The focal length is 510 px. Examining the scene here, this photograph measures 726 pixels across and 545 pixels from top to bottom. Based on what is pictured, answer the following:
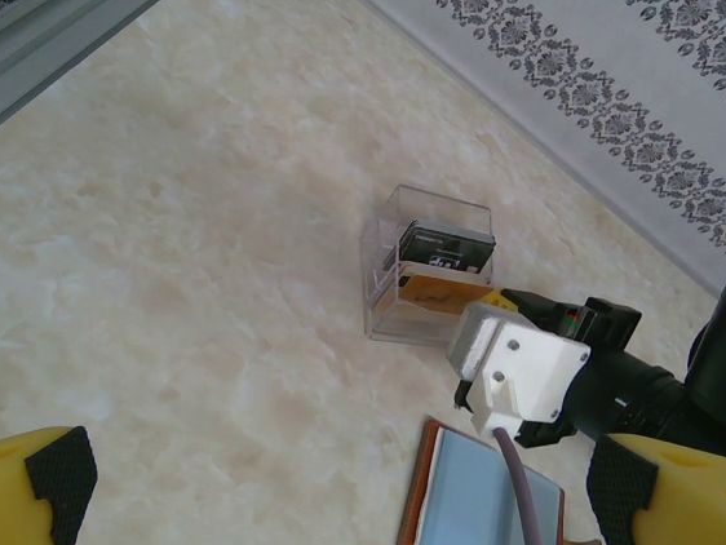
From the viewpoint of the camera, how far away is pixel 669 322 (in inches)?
26.38

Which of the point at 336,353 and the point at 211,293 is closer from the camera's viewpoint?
the point at 211,293

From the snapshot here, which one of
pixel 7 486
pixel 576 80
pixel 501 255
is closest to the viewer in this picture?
pixel 7 486

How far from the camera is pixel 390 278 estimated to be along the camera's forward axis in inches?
16.38

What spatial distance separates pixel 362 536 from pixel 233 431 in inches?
4.78

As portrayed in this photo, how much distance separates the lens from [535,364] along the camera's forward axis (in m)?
0.292

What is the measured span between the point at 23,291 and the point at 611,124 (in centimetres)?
66.5

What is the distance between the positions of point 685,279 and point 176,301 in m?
0.693

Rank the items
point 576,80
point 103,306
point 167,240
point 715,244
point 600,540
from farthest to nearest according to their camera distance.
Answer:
point 715,244 > point 576,80 > point 600,540 > point 167,240 > point 103,306

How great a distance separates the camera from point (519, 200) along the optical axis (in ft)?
1.998

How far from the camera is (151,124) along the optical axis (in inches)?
15.88

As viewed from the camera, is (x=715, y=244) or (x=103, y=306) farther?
(x=715, y=244)

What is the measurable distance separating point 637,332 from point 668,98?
27.9 cm

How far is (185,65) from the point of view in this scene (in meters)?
0.442

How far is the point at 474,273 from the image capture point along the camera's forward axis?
46.3 cm

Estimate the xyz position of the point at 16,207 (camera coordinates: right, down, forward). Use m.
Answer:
(-0.234, -0.044, 0.328)

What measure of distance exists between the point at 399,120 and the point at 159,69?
251mm

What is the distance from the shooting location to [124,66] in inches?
16.14

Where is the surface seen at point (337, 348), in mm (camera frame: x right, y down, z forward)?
(-21, 61, 413)

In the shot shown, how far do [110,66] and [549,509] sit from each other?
0.527 meters

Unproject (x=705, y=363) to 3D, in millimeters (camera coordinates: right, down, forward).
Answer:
(164, 44, 249)

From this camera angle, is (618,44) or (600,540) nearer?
(600,540)

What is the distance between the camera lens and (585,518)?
476 millimetres
